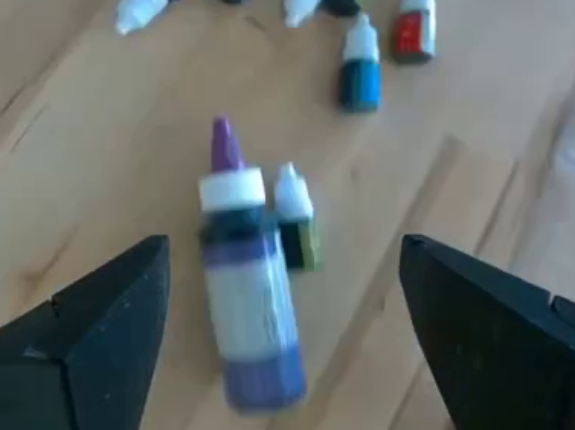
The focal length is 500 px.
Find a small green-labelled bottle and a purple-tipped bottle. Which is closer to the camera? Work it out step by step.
Small green-labelled bottle: at (295, 220), depth ~ 22.7 cm
Purple-tipped bottle: at (246, 279), depth ~ 19.8 cm
Comparison: 19.8 < 22.7
Answer: purple-tipped bottle
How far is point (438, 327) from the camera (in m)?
0.091
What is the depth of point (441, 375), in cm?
9.2
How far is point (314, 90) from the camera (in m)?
0.246
